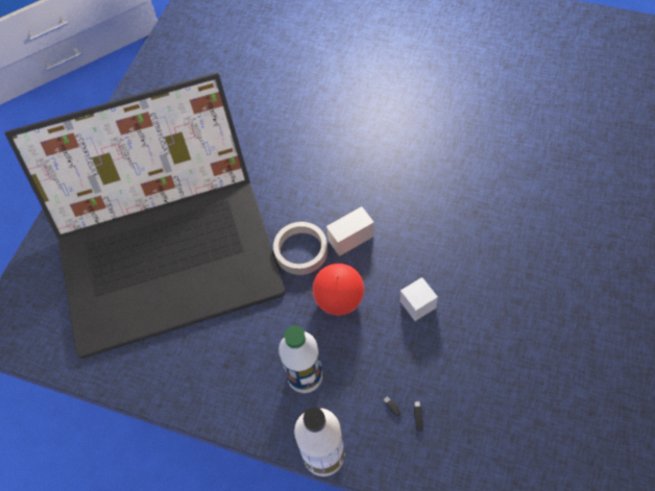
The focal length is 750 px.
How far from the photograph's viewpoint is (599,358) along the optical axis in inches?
46.91

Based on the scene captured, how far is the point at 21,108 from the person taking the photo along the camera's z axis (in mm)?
2465

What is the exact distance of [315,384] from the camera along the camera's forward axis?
1179 mm

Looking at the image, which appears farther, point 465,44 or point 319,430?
point 465,44

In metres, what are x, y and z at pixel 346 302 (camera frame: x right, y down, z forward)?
(0.031, 0.091, 1.202)

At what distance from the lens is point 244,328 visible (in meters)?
1.255

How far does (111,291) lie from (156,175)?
0.712 ft

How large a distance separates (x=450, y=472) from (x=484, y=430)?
85mm

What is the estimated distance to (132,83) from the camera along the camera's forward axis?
5.056 feet

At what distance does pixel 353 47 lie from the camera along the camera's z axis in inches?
61.13

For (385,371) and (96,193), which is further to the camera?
(96,193)

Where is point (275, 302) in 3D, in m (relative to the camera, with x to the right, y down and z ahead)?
(-0.087, 0.097, 1.275)

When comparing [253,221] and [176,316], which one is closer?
[176,316]

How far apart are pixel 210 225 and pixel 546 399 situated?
25.09 inches

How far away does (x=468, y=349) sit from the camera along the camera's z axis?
3.976 feet

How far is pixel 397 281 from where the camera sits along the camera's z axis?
128.0 centimetres

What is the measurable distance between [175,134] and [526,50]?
726mm
